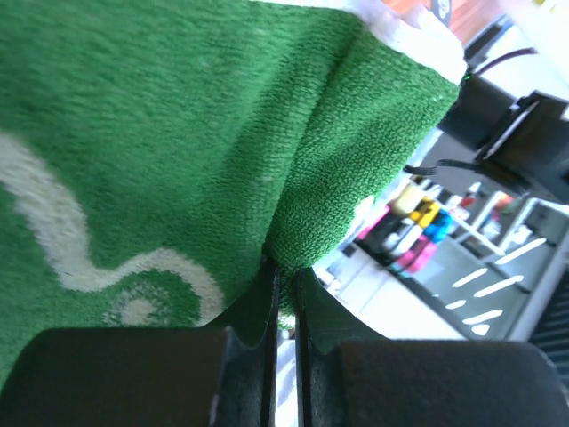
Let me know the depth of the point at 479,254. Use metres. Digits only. 3.95
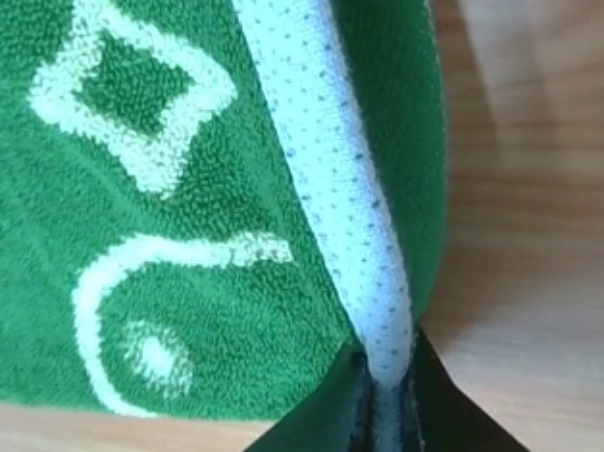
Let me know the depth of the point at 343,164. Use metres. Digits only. 0.11
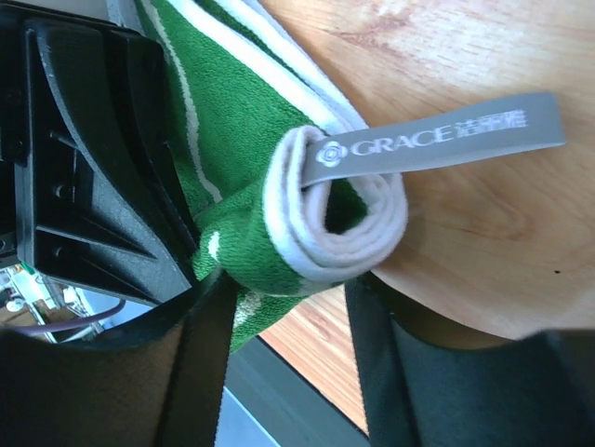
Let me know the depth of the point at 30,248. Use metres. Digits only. 0.15
